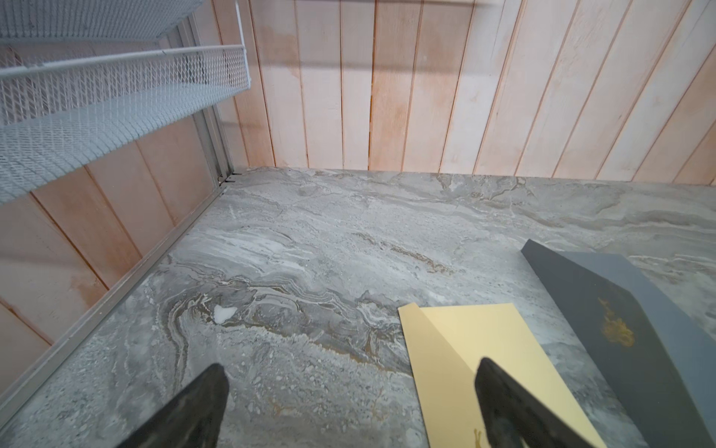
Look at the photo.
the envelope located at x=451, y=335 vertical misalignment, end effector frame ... 8.4 centimetres down
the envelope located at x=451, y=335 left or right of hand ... right
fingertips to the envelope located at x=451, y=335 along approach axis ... 9.1 centimetres
